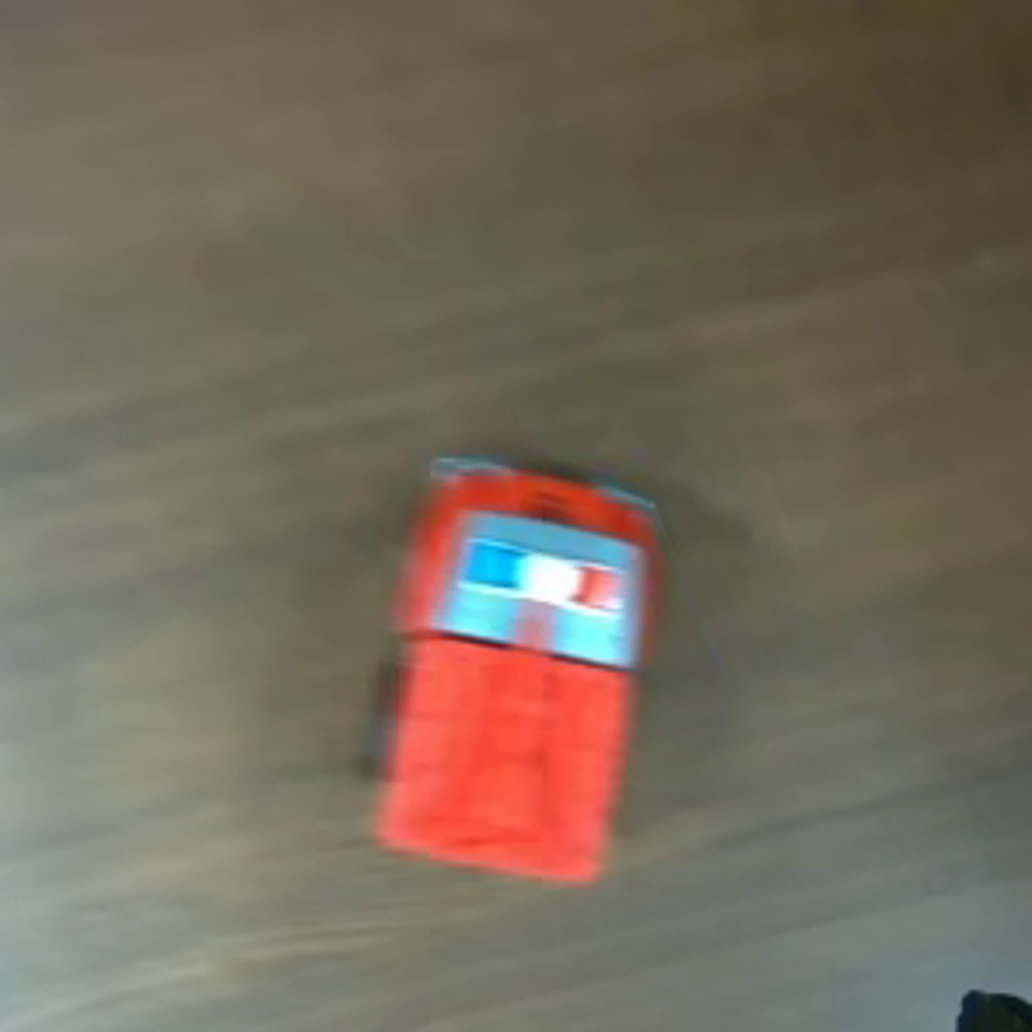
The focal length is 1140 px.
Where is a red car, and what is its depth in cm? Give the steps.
Location: (516, 673)
Opposite edges: (403, 651), (631, 689)
Apparent span = sqrt((631 - 403)^2 + (689 - 651)^2) = 231 px
Physical span ≈ 5.0 cm
Depth = focal length * physical span / apparent span = 1140 * 5.0 / 231 = 24.7 cm
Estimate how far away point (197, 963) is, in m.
0.307
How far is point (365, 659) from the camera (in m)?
0.314
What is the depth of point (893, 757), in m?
0.315
